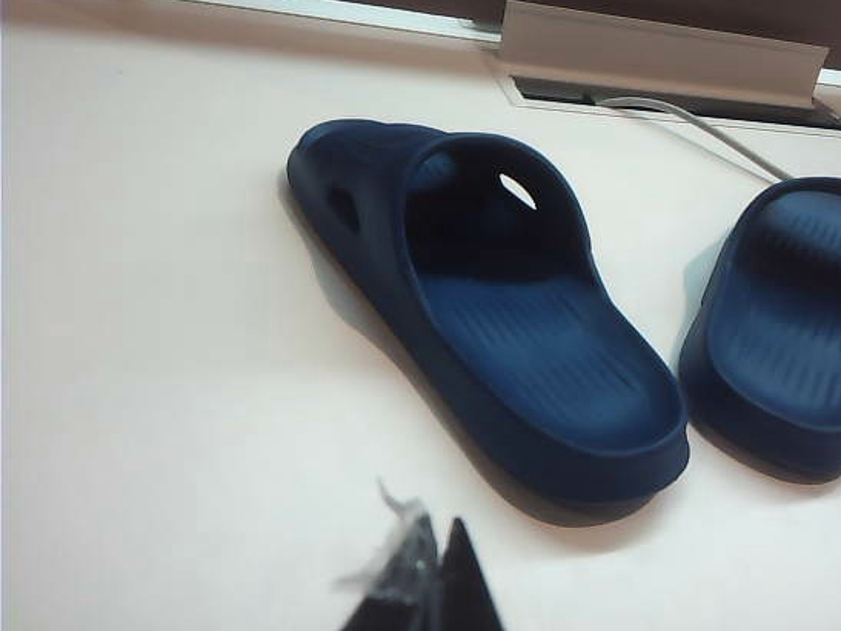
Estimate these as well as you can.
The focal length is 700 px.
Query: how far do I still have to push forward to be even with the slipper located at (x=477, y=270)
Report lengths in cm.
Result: 23.0
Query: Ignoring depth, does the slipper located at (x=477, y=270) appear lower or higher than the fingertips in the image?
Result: higher
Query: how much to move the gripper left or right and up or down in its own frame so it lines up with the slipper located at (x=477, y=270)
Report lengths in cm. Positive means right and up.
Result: [-0.6, -8.8]
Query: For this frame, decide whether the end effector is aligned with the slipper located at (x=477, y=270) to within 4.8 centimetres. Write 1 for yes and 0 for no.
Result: 0
